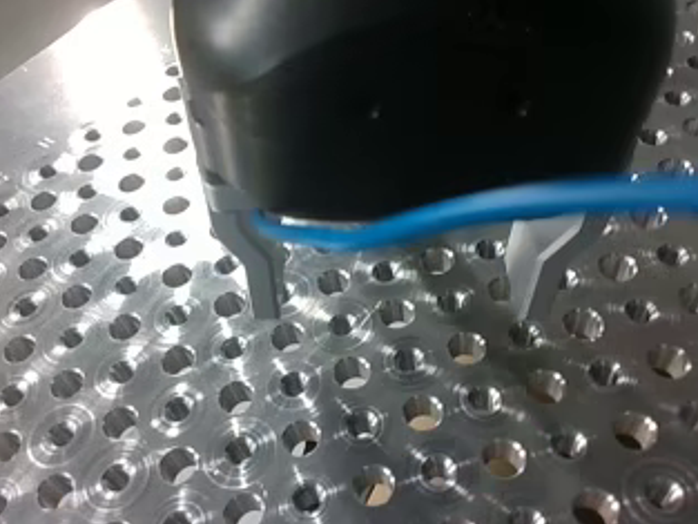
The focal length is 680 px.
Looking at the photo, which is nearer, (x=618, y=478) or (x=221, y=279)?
(x=618, y=478)

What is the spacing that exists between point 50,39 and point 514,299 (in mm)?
221

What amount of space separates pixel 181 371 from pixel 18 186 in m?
0.099

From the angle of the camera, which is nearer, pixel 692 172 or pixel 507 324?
pixel 507 324

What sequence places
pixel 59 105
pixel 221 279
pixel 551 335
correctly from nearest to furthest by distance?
pixel 551 335, pixel 221 279, pixel 59 105

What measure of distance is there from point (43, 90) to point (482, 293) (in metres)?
0.185

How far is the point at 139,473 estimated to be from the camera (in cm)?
15.3

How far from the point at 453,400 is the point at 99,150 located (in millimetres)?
149

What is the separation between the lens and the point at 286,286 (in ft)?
0.598

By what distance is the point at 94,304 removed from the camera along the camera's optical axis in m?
0.187

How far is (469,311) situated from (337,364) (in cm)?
3.6

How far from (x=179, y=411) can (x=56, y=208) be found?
0.292 ft

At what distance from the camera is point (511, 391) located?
154 millimetres

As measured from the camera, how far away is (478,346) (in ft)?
0.540

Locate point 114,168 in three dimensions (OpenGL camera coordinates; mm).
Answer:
(-77, 31, -223)

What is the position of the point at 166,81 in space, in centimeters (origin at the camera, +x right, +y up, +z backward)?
(-6.7, 6.6, -25.0)

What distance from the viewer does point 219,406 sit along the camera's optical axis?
0.161 metres

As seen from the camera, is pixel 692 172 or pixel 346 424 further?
pixel 692 172

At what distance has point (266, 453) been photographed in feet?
0.500

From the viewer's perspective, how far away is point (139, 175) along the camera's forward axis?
21.9 cm

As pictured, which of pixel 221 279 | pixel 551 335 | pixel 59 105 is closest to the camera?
pixel 551 335

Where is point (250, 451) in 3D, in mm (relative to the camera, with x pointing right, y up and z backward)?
(-22, -43, -154)

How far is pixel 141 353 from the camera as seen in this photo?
175 mm
